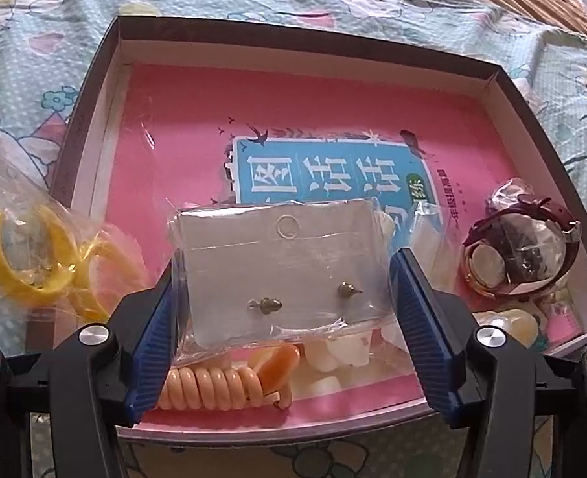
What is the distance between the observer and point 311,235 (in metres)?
0.12

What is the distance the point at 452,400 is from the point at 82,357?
0.07 m

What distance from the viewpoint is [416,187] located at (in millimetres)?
234

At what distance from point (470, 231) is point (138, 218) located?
17.8 centimetres

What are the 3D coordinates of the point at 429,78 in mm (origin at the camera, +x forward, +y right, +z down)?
(282, 108, -123)

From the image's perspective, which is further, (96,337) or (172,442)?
(172,442)

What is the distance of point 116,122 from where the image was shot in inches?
8.19

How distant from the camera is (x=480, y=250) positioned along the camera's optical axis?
0.22m

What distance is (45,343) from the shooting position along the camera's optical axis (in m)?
0.12

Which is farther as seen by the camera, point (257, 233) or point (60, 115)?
point (60, 115)

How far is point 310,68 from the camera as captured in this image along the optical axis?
0.26m

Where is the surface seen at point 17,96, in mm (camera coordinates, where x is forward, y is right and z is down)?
(194, -174, -80)

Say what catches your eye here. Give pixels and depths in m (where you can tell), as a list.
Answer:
- shallow box tray [304,37]: 0.240 m
- bag [517,251]: 0.209 m
- orange coil hair tie [220,386]

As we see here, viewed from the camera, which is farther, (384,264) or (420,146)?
(420,146)

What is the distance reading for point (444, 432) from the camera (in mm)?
173

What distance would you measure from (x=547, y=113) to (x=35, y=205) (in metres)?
0.41

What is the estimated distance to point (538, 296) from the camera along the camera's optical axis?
0.22 meters

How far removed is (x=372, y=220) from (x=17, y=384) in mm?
107
